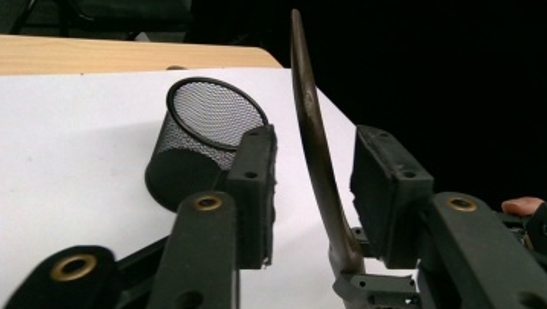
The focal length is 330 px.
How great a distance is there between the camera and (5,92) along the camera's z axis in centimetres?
32.2

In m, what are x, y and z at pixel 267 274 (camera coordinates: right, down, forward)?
(-0.005, 0.113, 0.310)

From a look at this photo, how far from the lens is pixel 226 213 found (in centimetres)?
7.0

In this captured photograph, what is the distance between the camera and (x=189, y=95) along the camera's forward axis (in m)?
0.30

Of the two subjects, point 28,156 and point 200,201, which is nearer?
point 200,201

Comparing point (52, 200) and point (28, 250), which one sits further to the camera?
point (52, 200)

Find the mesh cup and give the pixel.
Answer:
[198, 134]

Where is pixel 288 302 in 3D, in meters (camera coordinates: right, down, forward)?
(0.014, 0.134, 0.300)

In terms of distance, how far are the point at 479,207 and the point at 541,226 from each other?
139 millimetres

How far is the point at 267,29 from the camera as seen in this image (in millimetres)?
1490

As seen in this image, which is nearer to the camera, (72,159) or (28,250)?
(28,250)

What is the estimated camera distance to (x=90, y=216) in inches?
10.87

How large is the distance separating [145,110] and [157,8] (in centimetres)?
78.1

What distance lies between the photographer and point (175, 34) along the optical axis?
160.4cm

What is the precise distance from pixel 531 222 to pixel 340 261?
0.11m

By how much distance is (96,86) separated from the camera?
380mm

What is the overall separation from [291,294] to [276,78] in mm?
388

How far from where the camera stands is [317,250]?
0.36m
